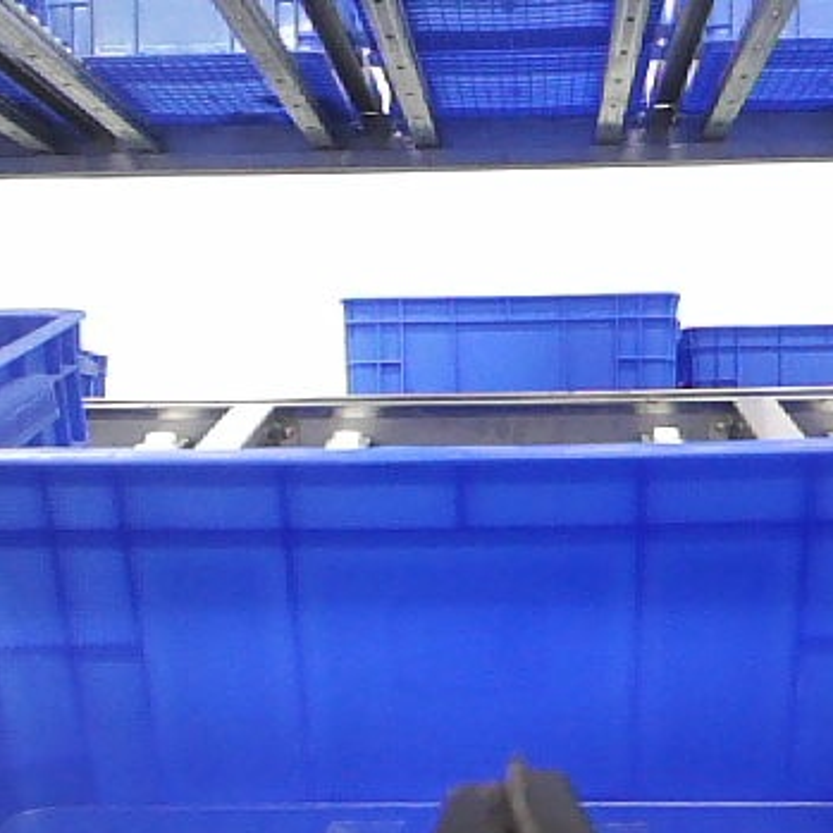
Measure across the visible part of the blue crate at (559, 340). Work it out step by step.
Real size ≈ 42.6 cm
Edges: (347, 347), (677, 341)
Size in the image = √((677 − 347)² + (347 − 341)²) = 330 px
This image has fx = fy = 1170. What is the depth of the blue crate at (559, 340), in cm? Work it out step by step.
Depth = focal length × real size / size in the image = 1170 × 42.6 / 330 = 151.0 cm
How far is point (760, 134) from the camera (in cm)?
209.0
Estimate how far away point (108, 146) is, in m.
2.091
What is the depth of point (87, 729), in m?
0.497
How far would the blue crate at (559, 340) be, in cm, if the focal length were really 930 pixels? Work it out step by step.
Depth = focal length × real size / size in the image = 930 × 42.6 / 330 = 120.1 cm
